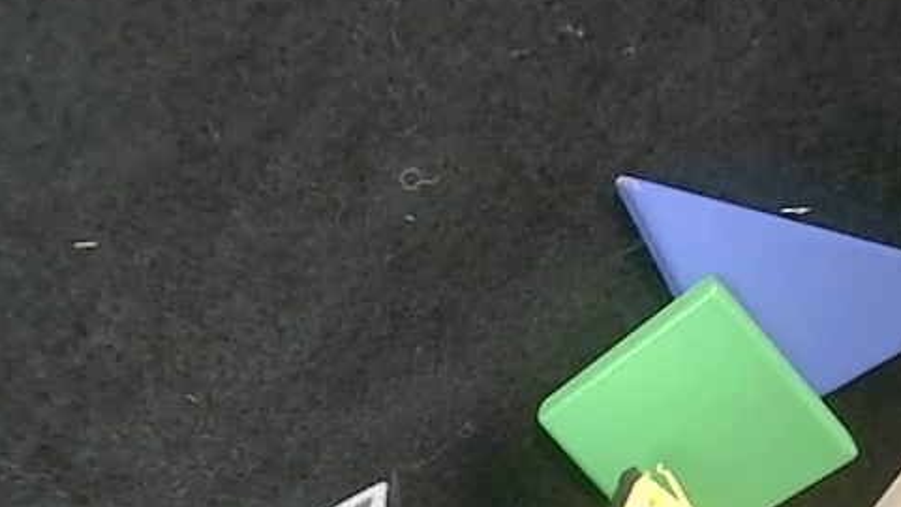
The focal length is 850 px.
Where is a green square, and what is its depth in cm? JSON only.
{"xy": [697, 397], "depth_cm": 13.6}
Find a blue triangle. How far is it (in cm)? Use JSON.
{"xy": [839, 299], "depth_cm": 13.8}
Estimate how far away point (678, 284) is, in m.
0.138
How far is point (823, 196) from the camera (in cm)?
14.1
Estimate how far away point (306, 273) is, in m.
0.140
